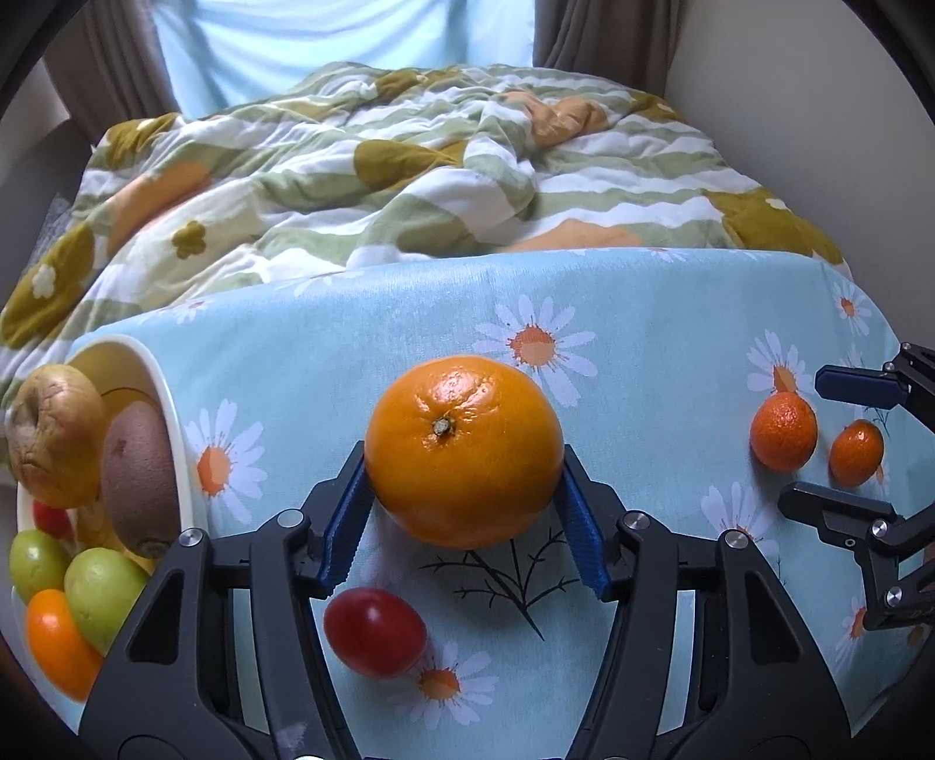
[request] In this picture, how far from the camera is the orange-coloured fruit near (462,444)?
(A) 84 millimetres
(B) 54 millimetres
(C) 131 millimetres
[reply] (A) 84 millimetres
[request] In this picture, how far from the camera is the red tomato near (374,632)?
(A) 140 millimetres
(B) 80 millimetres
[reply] (B) 80 millimetres
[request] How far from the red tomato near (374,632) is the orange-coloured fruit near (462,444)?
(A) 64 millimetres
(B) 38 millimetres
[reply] (A) 64 millimetres
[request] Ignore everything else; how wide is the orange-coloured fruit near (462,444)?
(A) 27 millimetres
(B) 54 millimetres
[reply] (B) 54 millimetres
